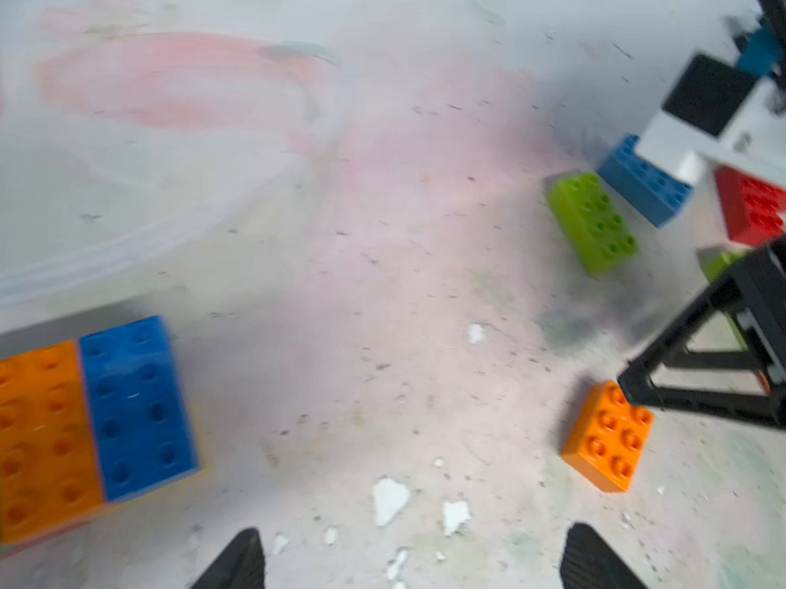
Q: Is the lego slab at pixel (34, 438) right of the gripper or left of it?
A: left
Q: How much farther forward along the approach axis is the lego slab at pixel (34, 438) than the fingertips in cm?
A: 6.3
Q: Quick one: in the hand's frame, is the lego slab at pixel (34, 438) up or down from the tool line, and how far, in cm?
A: down 3.8
